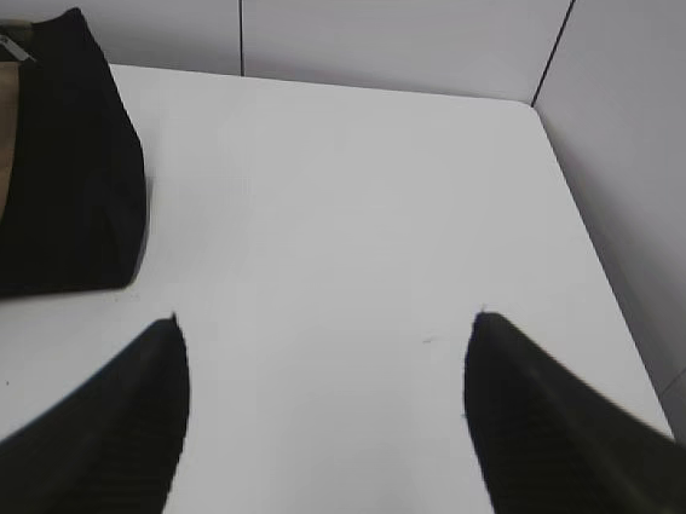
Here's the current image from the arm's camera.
[request] I'm checking: the wall at (649, 154) further than 400 millimeters from the camera?
A: Yes B: No
[reply] A
[request] What depth would a depth sensor at the camera report for the bag at (57, 166)?
A: 249 millimeters B: 86 millimeters C: 423 millimeters D: 147 millimeters
[reply] C
[request] How far would I have to move to get from point (681, 406) to the wall at (649, 154) in a straight line?
A: 236 millimeters B: 155 millimeters C: 360 millimeters
[reply] A
